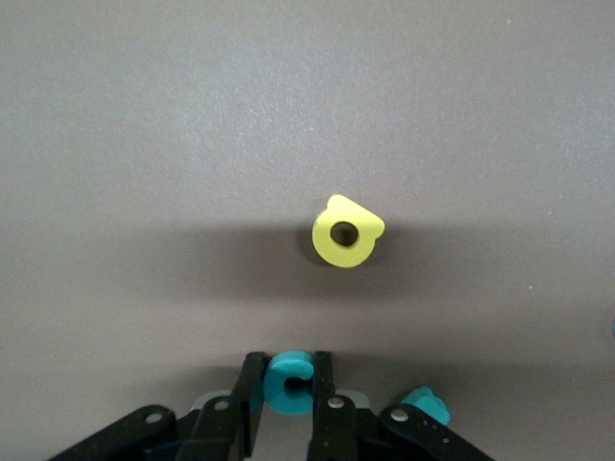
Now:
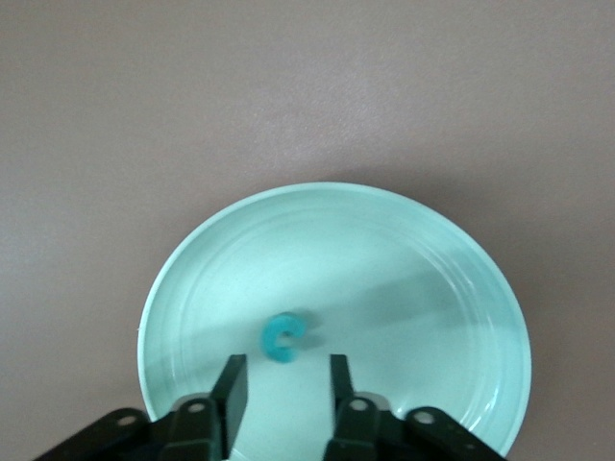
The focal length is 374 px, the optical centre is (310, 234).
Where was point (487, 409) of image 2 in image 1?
out of view
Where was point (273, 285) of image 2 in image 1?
out of view
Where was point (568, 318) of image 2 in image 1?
out of view
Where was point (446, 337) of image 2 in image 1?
out of view
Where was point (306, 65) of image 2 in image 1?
out of view
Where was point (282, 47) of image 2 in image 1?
out of view
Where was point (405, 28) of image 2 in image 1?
out of view
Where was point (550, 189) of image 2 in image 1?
out of view
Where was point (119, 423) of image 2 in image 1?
on the gripper
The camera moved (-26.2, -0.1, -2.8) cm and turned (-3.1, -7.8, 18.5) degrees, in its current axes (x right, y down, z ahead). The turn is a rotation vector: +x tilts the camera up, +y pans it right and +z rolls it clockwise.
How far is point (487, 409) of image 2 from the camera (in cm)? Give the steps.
Match in image 1: out of view, so can't triangulate
Depth by eye ≈ 18.8 cm
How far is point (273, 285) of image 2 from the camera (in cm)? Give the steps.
Match in image 1: out of view, so can't triangulate
Depth by eye ≈ 19.6 cm
